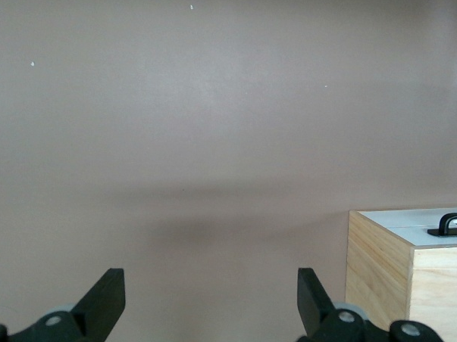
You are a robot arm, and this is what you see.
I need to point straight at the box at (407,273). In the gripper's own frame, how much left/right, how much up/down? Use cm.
right by 28.4 cm / down by 13.3 cm
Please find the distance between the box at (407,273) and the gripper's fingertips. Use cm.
41.8 cm
